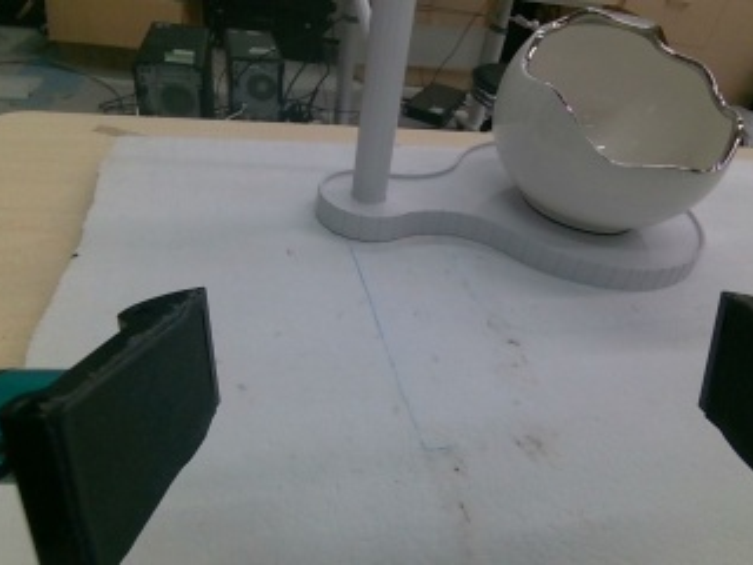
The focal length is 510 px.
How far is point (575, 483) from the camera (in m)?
0.188
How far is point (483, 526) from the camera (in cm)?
16.9
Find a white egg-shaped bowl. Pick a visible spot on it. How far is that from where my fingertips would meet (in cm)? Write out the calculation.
Where the fingertips would meet: at (450, 316), depth ≈ 11.4 cm
White egg-shaped bowl: at (620, 128), depth ≈ 33.6 cm
Forward = object depth - fingertip depth = 33.6 - 11.4 = 22.2 cm
Right of the fingertips ≈ 13.1 cm
Down from the fingertips ≈ -11.0 cm
Straight-line distance = sqrt(forward^2 + right^2 + down^2) = sqrt(22.2^2 + 13.1^2 + (-11.0)^2) = 28.0 cm
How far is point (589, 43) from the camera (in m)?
0.306
